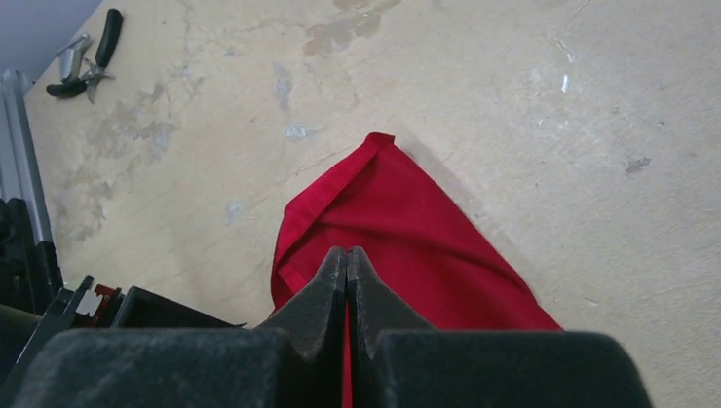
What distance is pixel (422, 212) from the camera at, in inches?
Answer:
8.2 inches
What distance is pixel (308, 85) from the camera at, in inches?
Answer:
11.3 inches
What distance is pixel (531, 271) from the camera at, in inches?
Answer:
7.7 inches
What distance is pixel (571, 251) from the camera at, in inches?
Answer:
7.5 inches
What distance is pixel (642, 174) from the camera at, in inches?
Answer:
7.3 inches
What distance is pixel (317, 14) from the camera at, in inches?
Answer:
11.9 inches
